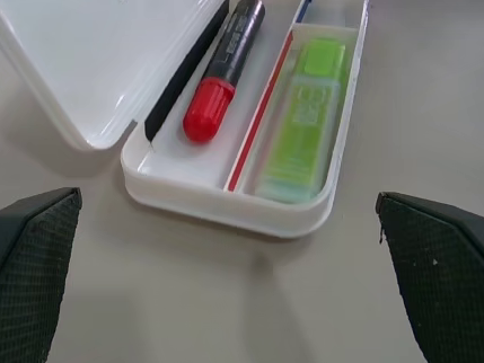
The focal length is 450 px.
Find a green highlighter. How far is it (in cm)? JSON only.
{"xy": [292, 175], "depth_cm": 16.6}
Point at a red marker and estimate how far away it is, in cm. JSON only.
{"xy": [214, 91], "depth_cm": 19.3}
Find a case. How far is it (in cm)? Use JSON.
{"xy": [104, 1], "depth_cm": 16.2}
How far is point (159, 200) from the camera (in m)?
0.16
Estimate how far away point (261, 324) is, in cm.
13.3
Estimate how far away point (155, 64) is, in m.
0.19
